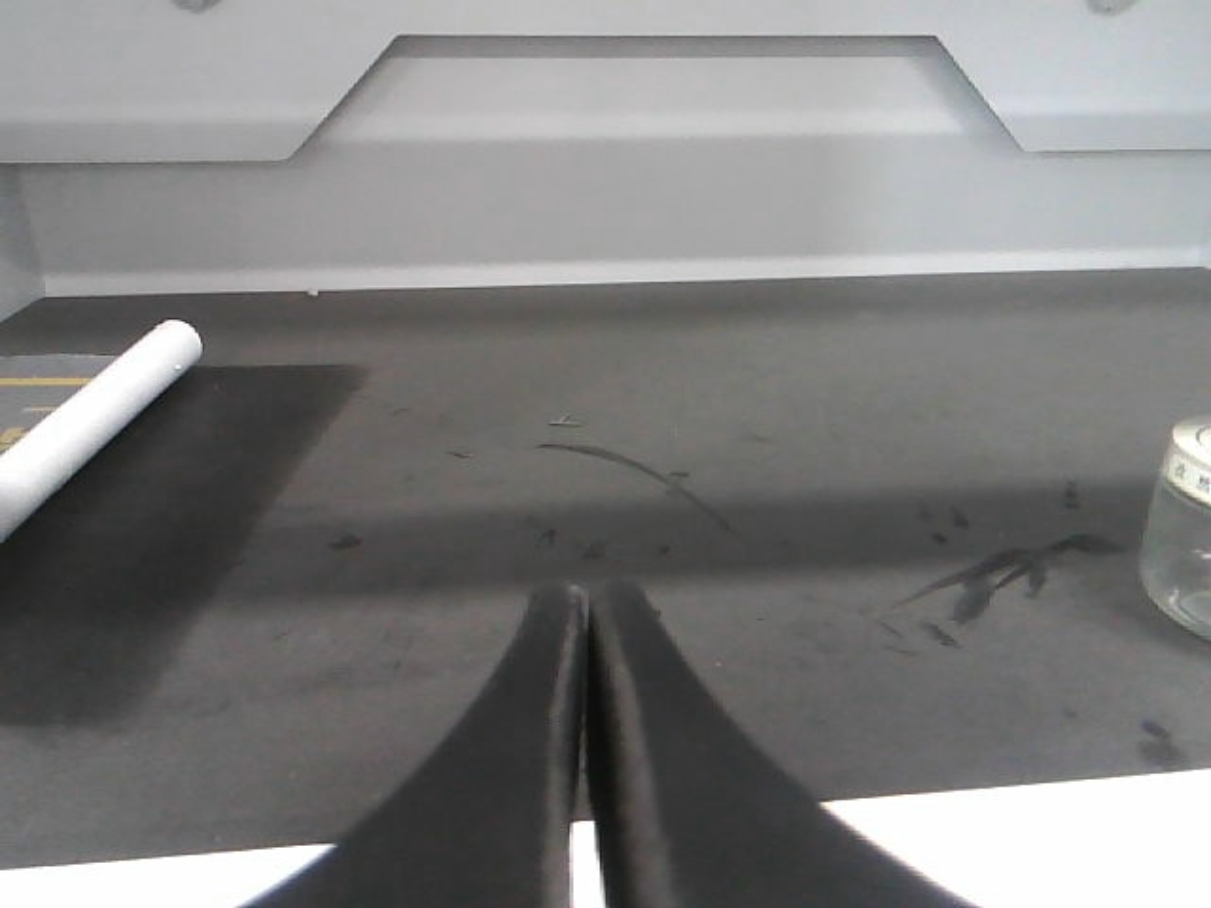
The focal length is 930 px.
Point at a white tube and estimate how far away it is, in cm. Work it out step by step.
Location: (35, 468)
Opposite edges: (65, 401), (105, 443)
Size in pixels = sqrt((105 - 65)^2 + (443 - 401)^2) = 58 px
True size: about 3.3 cm
Distance = focal length * true size / size in pixels = 930 * 3.3 / 58 = 52.9 cm
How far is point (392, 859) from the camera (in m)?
0.06
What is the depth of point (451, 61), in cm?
89.2
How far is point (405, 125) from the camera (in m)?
0.91
